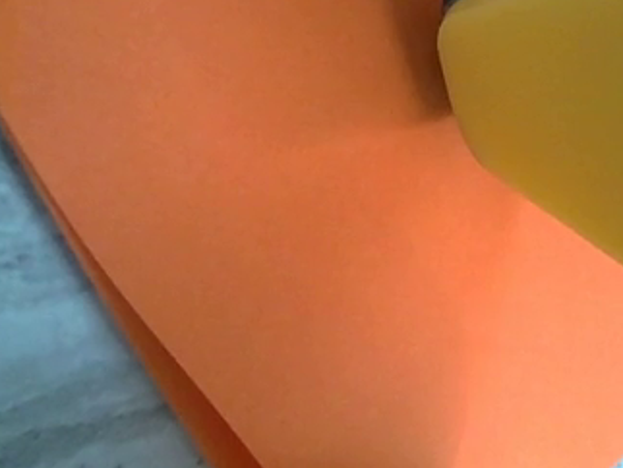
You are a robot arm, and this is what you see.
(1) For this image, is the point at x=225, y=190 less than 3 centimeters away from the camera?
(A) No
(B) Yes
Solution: (A) No
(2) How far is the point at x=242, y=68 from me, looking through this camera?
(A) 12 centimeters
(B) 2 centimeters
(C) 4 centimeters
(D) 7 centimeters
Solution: (D) 7 centimeters
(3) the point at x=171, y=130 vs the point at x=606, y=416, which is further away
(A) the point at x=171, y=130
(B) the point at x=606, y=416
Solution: (B) the point at x=606, y=416
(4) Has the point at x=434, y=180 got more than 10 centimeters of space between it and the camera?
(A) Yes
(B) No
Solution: (B) No
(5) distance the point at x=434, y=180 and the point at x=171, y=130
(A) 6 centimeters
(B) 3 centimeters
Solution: (B) 3 centimeters
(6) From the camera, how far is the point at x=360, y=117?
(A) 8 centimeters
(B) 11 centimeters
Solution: (A) 8 centimeters
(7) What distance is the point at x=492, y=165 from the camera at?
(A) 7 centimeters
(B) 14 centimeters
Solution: (A) 7 centimeters
